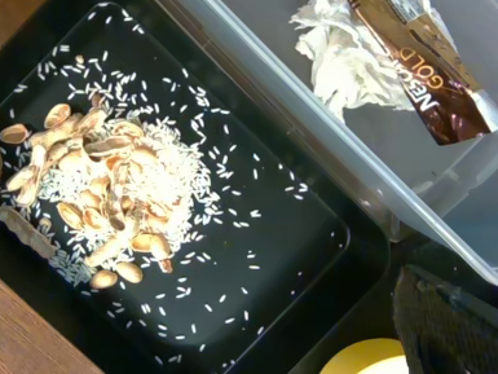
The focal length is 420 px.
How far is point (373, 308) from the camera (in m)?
0.304
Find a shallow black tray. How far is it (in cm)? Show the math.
Pixel: (314, 240)
Opposite edges: (45, 316), (250, 98)
Size in the image = √((250 - 45)² + (316 - 98)²) = 299 px
True size ≈ 19.7 cm
Depth = focal length · true size / size in the image = 420 · 19.7 / 299 = 27.7 cm
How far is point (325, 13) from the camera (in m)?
0.256
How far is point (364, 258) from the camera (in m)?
0.291
